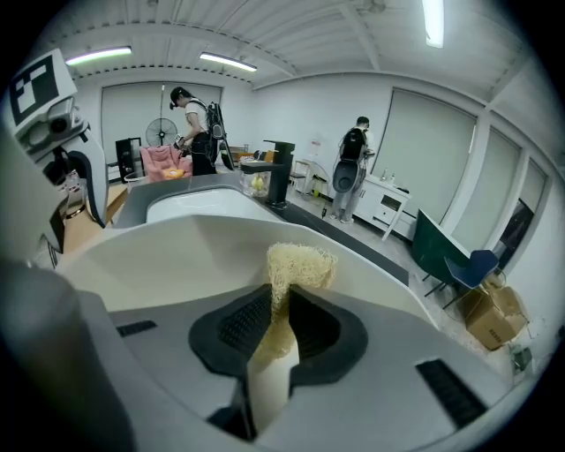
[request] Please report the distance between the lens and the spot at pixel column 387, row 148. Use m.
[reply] The camera is 1.839 meters from the spot at pixel column 387, row 148.
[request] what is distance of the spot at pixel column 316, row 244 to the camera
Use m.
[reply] Somewhere near 0.134 meters.
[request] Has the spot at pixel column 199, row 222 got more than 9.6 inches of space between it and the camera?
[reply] No.
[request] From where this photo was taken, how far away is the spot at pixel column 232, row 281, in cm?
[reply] Roughly 14.5 centimeters from the viewpoint.
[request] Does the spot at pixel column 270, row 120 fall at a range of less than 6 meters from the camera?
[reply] Yes.
